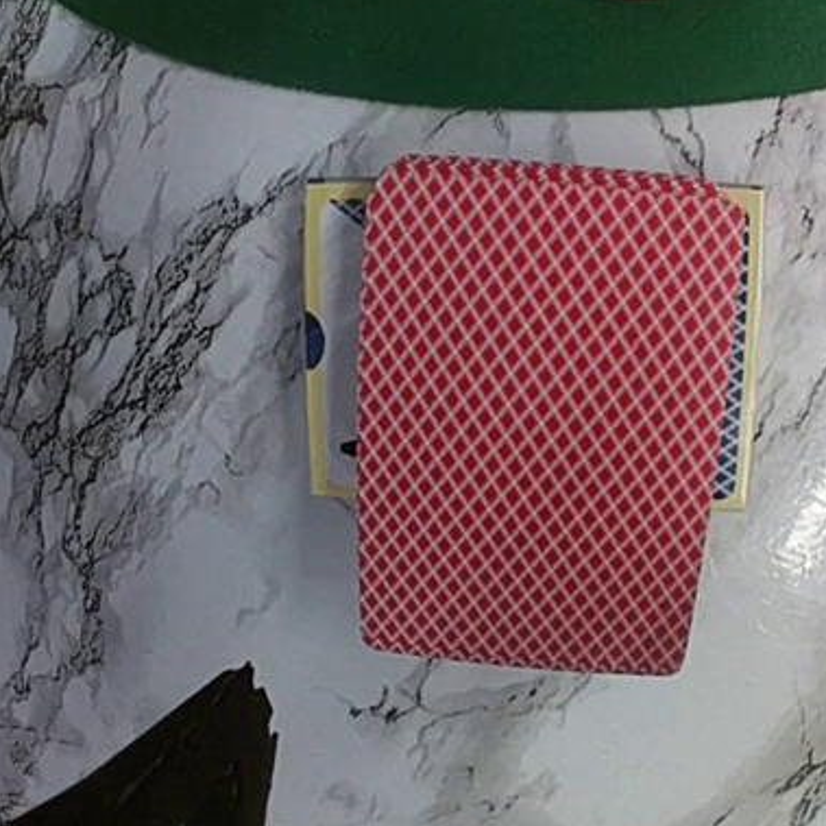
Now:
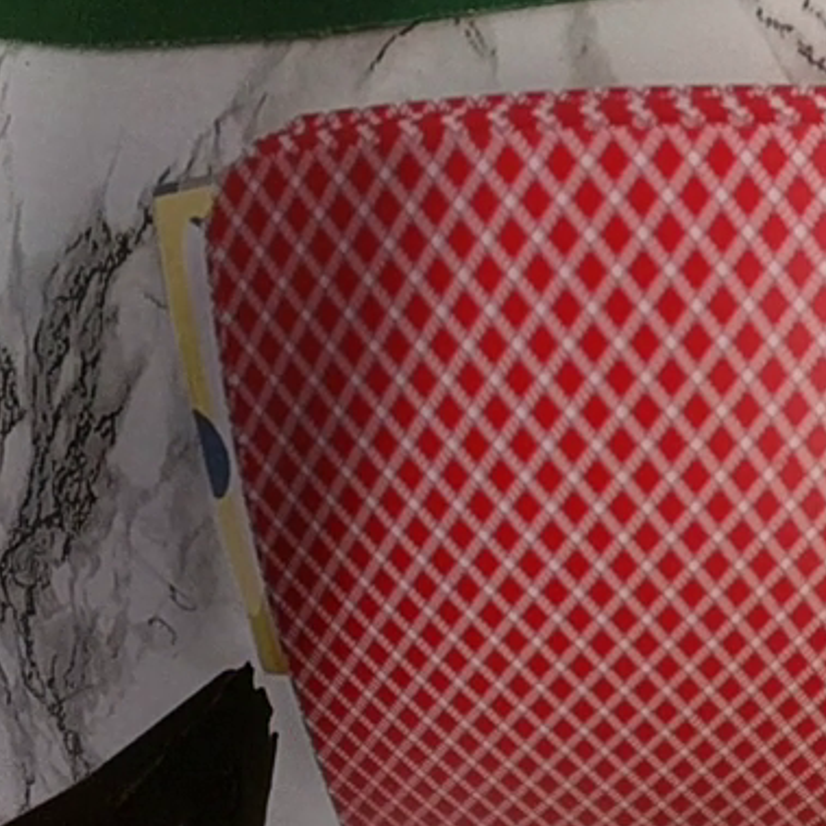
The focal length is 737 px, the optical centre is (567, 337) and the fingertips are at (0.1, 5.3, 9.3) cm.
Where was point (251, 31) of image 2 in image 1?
[362, 93]
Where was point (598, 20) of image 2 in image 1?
[570, 124]
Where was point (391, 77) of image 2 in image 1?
[446, 139]
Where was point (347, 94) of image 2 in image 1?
[418, 145]
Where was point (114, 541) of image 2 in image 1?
[188, 420]
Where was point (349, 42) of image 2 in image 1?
[423, 113]
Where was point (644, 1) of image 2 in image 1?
[597, 116]
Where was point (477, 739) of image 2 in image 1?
[449, 543]
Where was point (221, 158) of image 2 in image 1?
[329, 168]
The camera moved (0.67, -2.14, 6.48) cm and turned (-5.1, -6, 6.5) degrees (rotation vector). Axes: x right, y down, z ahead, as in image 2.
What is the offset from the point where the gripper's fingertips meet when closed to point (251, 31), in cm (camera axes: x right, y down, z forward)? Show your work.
Same point in image 1: (362, 93)
Lens distortion: too large to triangulate
Estimated depth ≈ 8.7 cm
Right of the camera ≈ -4.2 cm
Down from the camera ≈ -4.1 cm
Offset = (right, down, depth) − fingertips = (-4.2, -4.1, 8.7) − (0.1, 5.3, 9.3) = (-4.3, -9.4, -0.6) cm
Would closing now pinch that exact spot? no
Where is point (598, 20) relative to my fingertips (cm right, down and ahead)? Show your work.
Same point in image 1: (570, 124)
Lens distortion: too large to triangulate
Estimated depth ≈ 8.4 cm
Right of the camera ≈ 0.4 cm
Down from the camera ≈ -3.9 cm
Offset = (right, down, depth) − fingertips = (0.4, -3.9, 8.4) − (0.1, 5.3, 9.3) = (0.3, -9.2, -0.9) cm
Would closing now pinch that exact spot? no
